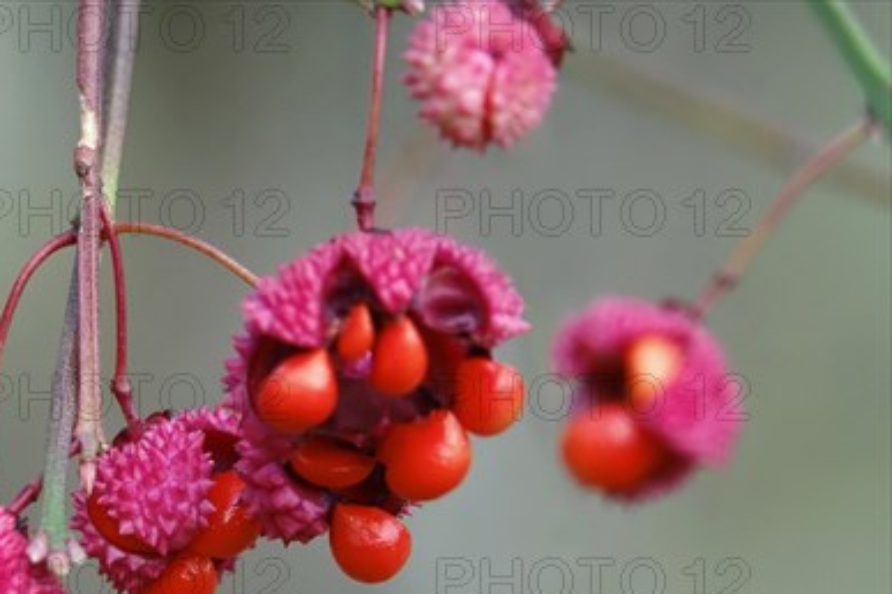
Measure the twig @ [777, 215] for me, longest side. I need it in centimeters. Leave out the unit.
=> 1.2
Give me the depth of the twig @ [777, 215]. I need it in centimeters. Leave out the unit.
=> 13.1
